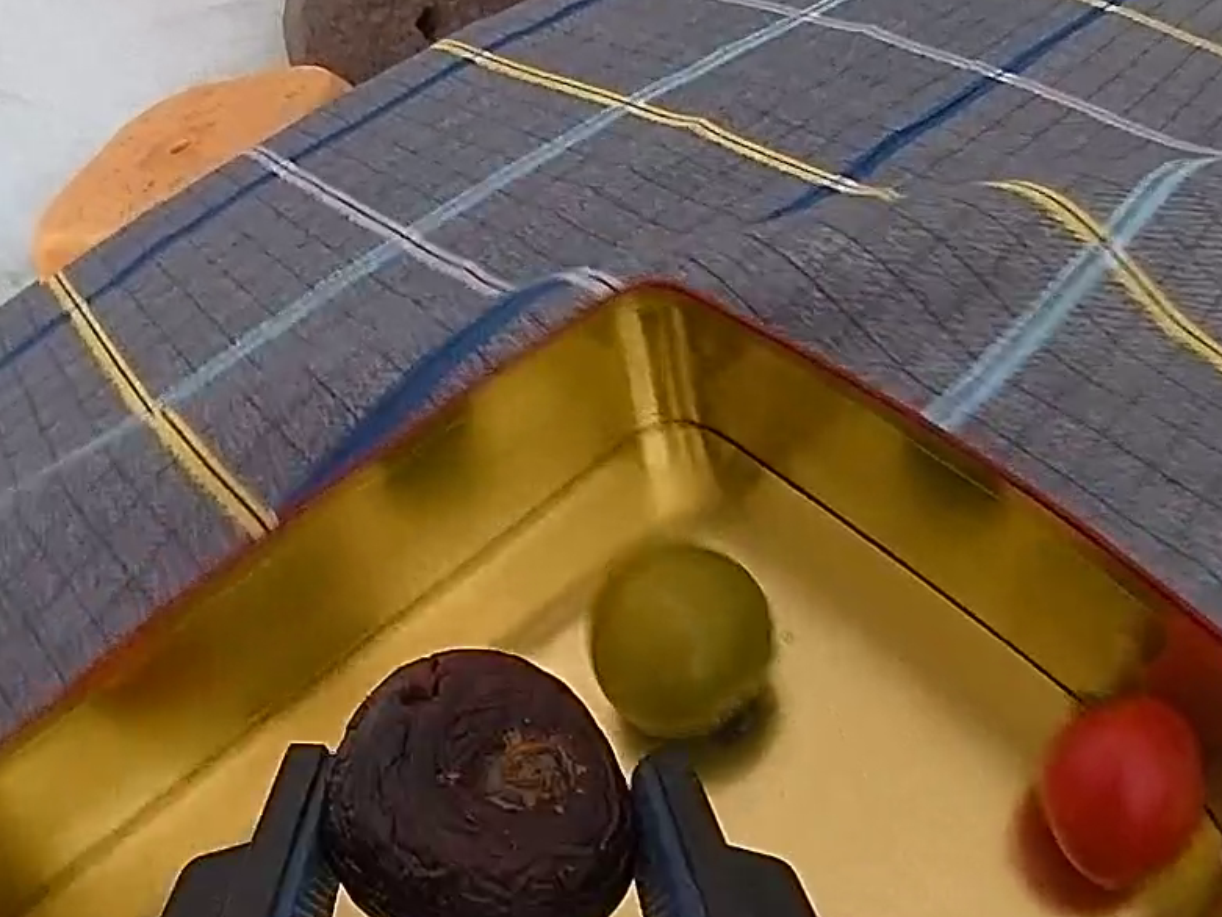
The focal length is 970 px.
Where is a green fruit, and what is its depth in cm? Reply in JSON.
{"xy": [679, 642], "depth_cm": 17.3}
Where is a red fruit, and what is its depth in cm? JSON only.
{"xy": [1124, 791], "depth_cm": 13.3}
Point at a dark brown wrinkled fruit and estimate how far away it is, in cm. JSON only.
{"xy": [476, 808], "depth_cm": 10.2}
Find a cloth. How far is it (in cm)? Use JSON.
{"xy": [1038, 122], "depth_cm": 28.5}
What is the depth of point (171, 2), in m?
1.32
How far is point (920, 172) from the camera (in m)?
0.28
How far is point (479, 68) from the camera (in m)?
0.41
